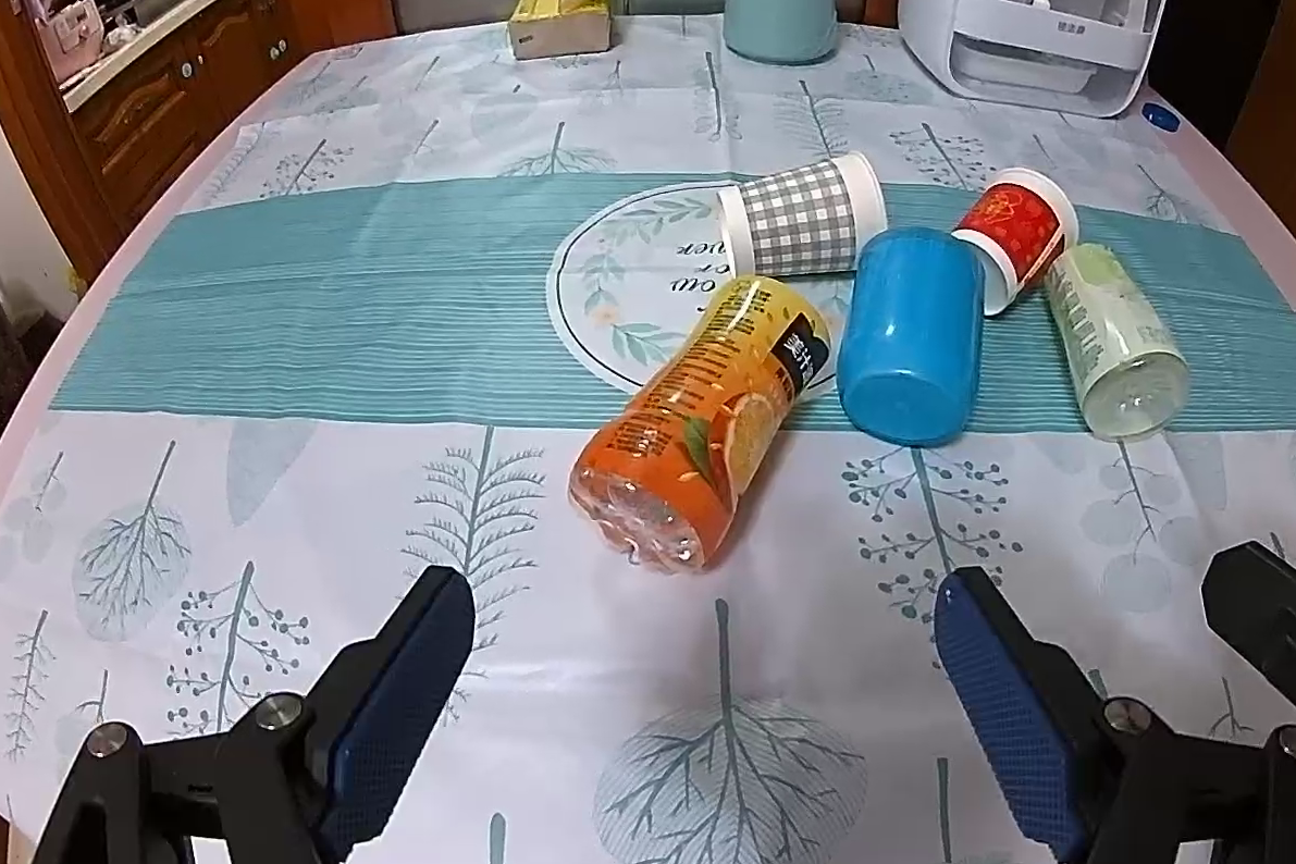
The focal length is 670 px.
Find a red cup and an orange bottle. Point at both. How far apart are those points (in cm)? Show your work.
Red cup: at (1019, 227), depth ≈ 34.5 cm
Orange bottle: at (662, 478), depth ≈ 23.5 cm
Offset in the image plane ≈ 23.4 cm
Depth offset = 34.5 - 23.5 = 11.0 cm
Straight-line distance = √(offset in the image plane² + depth offset²) = √(23.4² + 11.0²) = 25.9 cm
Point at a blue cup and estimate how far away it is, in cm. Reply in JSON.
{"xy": [910, 345], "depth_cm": 28.7}
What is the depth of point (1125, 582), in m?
0.267
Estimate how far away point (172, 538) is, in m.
0.268
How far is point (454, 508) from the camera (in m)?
0.291
